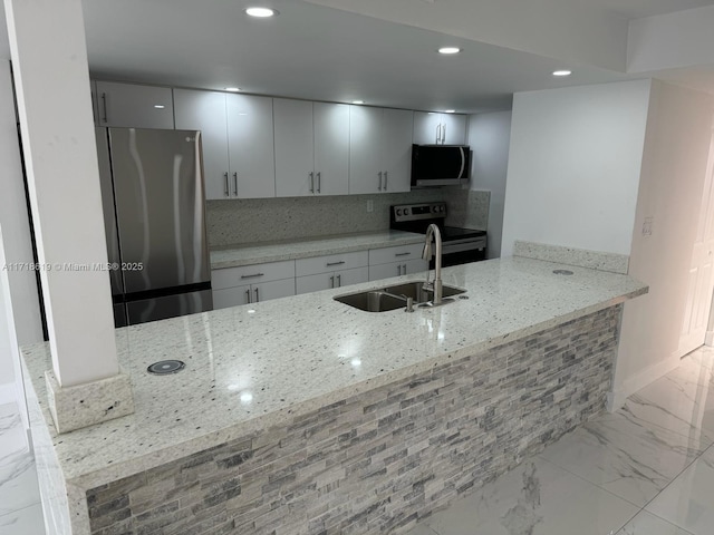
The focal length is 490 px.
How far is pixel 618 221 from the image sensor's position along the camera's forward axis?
308cm

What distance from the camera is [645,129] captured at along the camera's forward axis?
9.53 feet

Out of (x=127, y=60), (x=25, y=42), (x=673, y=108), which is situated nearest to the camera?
(x=25, y=42)

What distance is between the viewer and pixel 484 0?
6.63 ft

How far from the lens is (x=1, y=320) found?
10.8 feet

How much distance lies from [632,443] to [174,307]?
2957 millimetres

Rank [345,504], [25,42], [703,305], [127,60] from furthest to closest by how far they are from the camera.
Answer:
[703,305] → [127,60] → [345,504] → [25,42]

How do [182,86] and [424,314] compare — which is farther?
[182,86]

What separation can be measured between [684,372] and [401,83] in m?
3.18

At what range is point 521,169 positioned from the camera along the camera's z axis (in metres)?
3.55

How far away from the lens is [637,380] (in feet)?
11.5

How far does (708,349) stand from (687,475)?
2.24 meters

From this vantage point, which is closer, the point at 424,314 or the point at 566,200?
the point at 424,314

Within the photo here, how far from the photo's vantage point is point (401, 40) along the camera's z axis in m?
2.02

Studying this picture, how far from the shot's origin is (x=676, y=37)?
2574 mm

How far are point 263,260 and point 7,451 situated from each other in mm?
1937

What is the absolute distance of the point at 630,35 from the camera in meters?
2.74

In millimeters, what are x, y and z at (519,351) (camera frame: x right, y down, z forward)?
(845, 438, 2543)

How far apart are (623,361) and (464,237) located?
78.3 inches

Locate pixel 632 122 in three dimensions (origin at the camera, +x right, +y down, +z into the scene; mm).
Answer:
(1659, -878, 2947)

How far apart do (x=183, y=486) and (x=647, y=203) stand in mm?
3063

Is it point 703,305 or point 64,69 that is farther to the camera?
point 703,305

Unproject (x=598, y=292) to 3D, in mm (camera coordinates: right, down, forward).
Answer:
(1316, 137, 2662)
